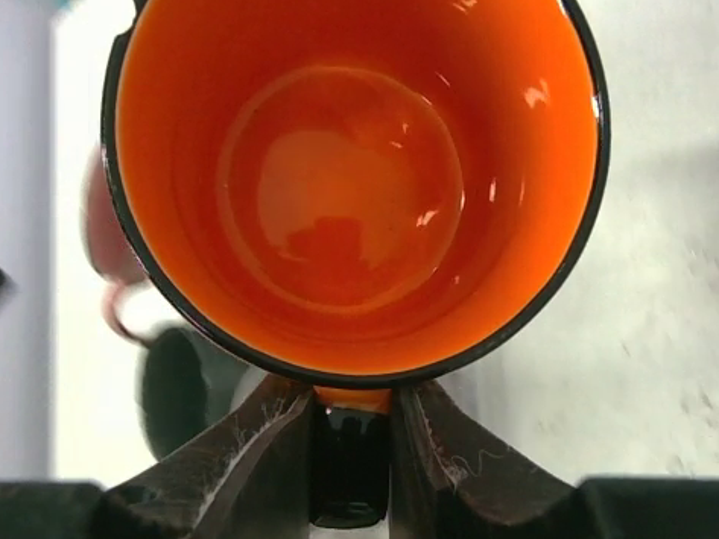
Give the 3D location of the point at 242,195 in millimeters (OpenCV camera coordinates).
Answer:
(-26, -16, 146)

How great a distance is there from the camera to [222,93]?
136mm

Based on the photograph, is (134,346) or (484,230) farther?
(134,346)

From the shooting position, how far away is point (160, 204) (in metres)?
0.12

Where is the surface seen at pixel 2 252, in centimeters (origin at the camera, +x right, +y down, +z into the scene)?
(-43.8, -2.0, 80.8)

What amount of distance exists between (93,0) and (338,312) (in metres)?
0.75

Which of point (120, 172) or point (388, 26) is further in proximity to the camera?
point (388, 26)

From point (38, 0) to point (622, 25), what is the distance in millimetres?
802

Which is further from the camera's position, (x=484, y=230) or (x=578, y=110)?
(x=484, y=230)

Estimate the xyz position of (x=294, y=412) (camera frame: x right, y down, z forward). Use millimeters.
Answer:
(-11, 24, 108)

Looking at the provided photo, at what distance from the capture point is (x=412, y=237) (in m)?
0.15

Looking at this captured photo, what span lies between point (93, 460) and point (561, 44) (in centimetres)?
70.4

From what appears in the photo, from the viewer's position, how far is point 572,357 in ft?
1.00

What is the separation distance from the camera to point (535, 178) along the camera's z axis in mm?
127

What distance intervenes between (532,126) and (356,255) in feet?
0.16

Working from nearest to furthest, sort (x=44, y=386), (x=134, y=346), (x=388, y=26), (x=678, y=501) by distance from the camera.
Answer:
(x=678, y=501), (x=388, y=26), (x=134, y=346), (x=44, y=386)

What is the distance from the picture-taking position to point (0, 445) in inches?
30.78

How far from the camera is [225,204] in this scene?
144mm

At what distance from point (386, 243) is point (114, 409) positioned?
58.9 cm

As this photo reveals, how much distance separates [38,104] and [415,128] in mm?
844

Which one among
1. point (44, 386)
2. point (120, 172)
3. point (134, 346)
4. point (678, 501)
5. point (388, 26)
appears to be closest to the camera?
point (678, 501)

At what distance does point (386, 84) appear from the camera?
0.15m

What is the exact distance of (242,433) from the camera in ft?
0.32
